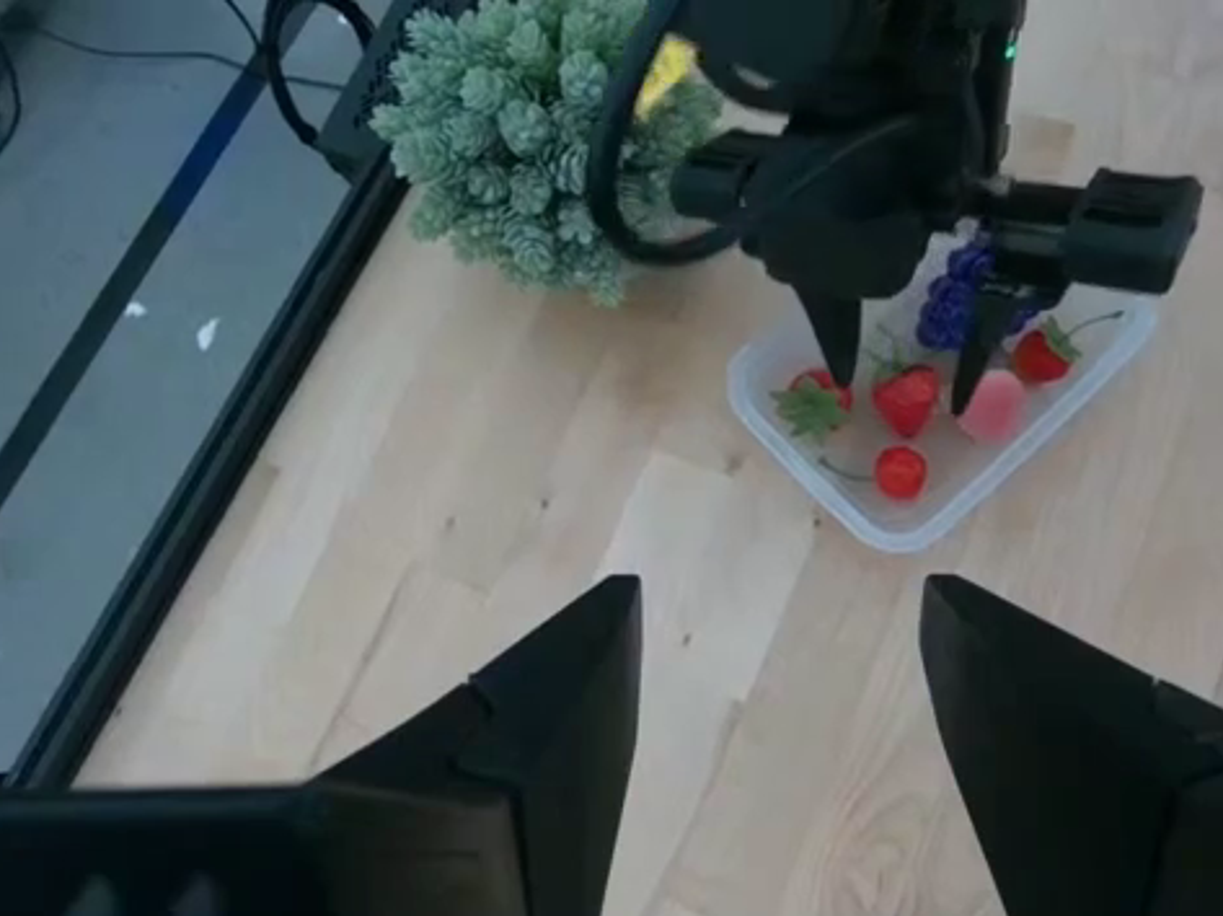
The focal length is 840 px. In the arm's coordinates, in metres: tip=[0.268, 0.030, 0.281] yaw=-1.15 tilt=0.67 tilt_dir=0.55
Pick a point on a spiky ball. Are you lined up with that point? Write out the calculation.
Spiky ball: at (526, 117)
Where the gripper would land if lowered vertically: (805, 711)
Gap right in the picture: about -0.102 m
Gap up in the picture: about 0.225 m
Picture right, in the arm's axes = (cos(yaw), sin(yaw)) = (cos(-1.15), sin(-1.15)) = (0.408, -0.913)
Picture up, in the arm's axes = (-sin(yaw), cos(yaw)) = (0.913, 0.408)
Move = gap right * picture right + gap up * picture up = -0.102 * (0.408, -0.913) + 0.225 * (0.913, 0.408) = (0.164, 0.185) m
Target = tip + move = (0.268, 0.030) + (0.164, 0.185) = (0.432, 0.215) m
Distance to move = sqrt(0.164^2 + 0.185^2) = 0.247 m
Lined up (within 0.02 m)? 0.247 >= 0.02, so no
